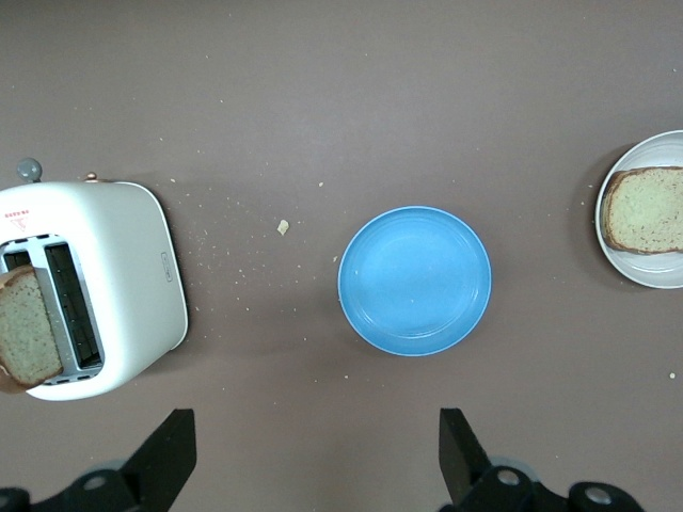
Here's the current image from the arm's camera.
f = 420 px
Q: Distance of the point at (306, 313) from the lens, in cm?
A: 57
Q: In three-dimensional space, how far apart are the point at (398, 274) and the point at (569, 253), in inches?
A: 9
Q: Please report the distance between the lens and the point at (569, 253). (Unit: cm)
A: 55
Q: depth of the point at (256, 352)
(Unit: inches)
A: 23
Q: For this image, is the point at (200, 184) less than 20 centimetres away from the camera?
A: Nope.
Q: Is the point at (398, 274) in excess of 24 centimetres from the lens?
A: Yep.
